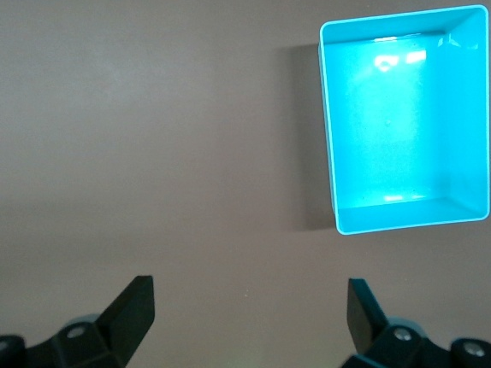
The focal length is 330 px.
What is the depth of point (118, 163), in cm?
60.3
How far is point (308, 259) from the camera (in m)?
0.632
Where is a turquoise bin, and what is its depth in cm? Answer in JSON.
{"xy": [466, 112], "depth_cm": 53.1}
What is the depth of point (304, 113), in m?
0.588
